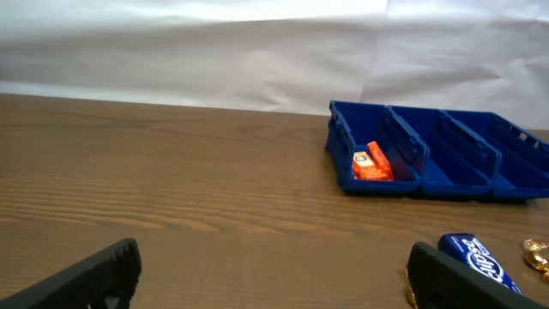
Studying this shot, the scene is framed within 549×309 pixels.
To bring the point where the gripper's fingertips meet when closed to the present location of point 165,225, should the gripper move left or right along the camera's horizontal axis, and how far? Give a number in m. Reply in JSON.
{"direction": "left", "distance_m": 0.120}

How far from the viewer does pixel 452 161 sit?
43.8 centimetres

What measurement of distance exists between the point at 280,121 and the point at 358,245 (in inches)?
13.03

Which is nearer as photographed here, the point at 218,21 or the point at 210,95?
the point at 218,21

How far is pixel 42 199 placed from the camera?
1.126ft

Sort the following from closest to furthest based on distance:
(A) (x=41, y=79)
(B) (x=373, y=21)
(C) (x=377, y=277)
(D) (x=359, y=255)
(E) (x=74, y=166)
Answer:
1. (C) (x=377, y=277)
2. (D) (x=359, y=255)
3. (E) (x=74, y=166)
4. (B) (x=373, y=21)
5. (A) (x=41, y=79)

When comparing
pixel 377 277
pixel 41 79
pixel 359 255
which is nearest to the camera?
pixel 377 277

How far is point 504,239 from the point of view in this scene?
34.4 centimetres

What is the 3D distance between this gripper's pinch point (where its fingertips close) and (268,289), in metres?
0.193

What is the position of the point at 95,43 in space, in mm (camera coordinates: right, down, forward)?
(-347, -225, 554)

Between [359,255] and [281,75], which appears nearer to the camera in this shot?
[359,255]

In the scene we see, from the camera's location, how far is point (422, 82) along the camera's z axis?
0.584m

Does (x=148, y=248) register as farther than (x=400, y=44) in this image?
No

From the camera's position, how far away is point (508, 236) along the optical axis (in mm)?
347

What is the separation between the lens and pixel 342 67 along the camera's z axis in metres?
0.567

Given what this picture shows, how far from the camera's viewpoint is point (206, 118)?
57.4 cm

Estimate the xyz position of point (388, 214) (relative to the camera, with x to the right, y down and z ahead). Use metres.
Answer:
(0.159, 0.078, 0.368)

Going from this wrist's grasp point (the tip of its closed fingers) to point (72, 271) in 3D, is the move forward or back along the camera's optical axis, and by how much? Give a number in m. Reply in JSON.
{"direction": "back", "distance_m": 0.023}

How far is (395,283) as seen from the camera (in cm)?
28.0

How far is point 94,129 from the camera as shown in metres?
0.504

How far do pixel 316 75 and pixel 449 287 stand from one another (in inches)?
21.57

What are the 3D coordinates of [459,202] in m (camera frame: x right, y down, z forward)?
(0.277, 0.068, 0.399)

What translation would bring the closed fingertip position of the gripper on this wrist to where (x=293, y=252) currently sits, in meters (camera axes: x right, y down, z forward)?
(0.028, 0.071, 0.208)

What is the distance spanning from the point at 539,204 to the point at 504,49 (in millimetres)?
325

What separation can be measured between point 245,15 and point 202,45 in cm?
10.5

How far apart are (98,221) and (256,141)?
0.906ft

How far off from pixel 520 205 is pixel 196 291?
18.14 inches
